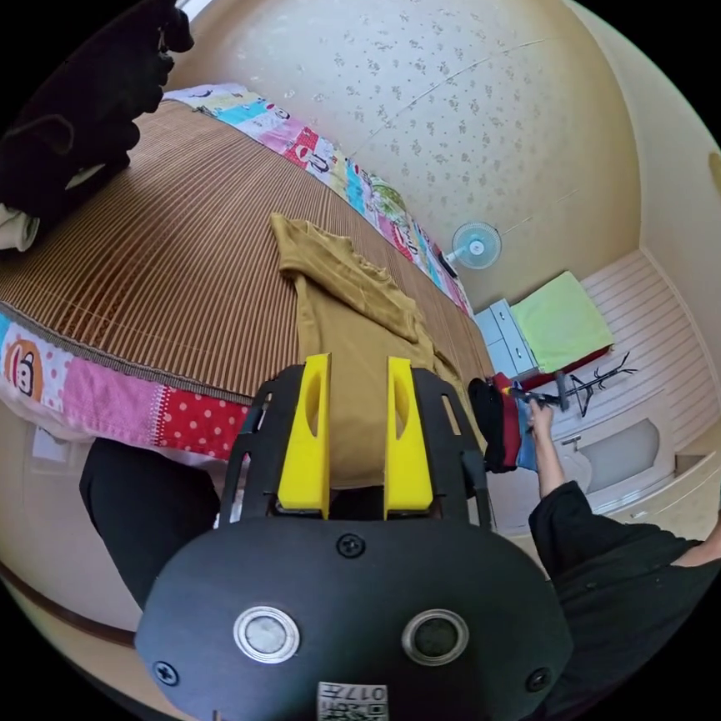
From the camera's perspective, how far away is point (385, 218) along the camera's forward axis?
3.391ft

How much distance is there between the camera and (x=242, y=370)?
0.871 feet

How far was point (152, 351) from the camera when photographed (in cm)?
19.5

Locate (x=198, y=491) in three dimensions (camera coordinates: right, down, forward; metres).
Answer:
(-0.199, 0.160, 0.222)

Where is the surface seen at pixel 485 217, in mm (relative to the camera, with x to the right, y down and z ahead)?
(956, -1097, 1457)

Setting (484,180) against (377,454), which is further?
(484,180)

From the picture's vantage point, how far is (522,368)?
187.2 cm

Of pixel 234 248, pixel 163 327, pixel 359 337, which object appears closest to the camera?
pixel 163 327

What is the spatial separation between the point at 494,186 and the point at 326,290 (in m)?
1.717

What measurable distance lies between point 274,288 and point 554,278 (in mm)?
2818

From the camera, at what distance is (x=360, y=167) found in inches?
46.34

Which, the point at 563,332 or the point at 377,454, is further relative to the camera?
the point at 563,332

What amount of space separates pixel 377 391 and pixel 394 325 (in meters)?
0.219

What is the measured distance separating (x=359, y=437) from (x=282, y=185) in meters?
0.641

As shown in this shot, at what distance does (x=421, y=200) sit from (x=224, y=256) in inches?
61.16

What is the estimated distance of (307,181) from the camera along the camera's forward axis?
61.6 cm

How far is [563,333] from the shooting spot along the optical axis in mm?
1754

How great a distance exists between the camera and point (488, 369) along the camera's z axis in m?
1.142

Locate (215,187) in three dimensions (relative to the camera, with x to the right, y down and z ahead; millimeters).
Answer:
(-289, -345, 339)

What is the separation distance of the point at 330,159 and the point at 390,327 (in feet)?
3.137

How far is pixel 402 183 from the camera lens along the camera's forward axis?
1276 millimetres

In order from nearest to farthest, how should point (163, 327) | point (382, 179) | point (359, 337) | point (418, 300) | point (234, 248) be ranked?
point (163, 327) < point (234, 248) < point (359, 337) < point (418, 300) < point (382, 179)

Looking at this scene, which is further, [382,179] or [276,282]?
[382,179]
